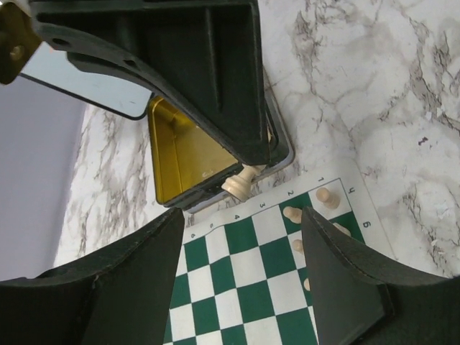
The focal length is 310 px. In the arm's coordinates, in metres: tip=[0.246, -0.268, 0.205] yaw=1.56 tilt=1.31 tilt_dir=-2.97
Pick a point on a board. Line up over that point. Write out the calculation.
Board: pixel (241, 303)
Going straight down, the gripper lands at: (356, 257)
Offset right in the image ≈ -0.129 m
Offset up in the image ≈ -0.039 m
Image right, in the arm's axes = (cos(yaw), sin(yaw)) = (cos(1.56), sin(1.56)) = (0.011, 1.000)
Image up, in the arm's axes = (-sin(yaw), cos(yaw)) = (-1.000, 0.011)
Move = offset right * image right + offset up * image up = -0.129 * (0.011, 1.000) + (-0.039) * (-1.000, 0.011) = (0.038, -0.129) m
Target = tip + move = (0.246, -0.268) + (0.038, -0.129) = (0.284, -0.397) m
Distance to move = sqrt(0.038^2 + (-0.129)^2) = 0.134 m
Already lined up (within 0.02 m)? 0.134 >= 0.02, so no
